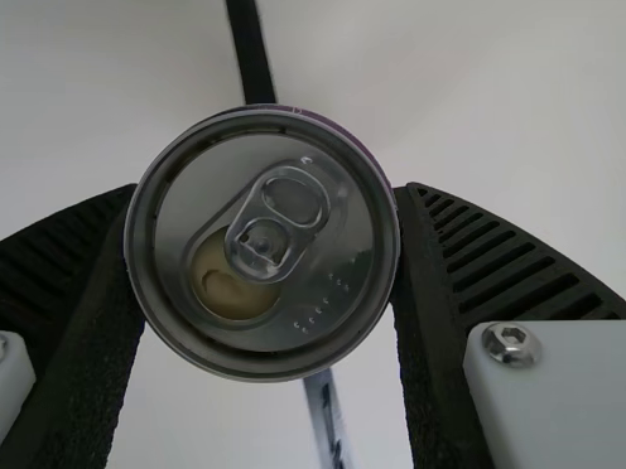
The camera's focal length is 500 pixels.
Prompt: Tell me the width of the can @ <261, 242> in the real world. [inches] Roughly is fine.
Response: 2 in

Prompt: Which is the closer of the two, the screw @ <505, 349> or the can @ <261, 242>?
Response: the screw

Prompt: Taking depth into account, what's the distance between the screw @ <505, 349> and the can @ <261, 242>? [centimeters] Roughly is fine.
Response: 5 cm

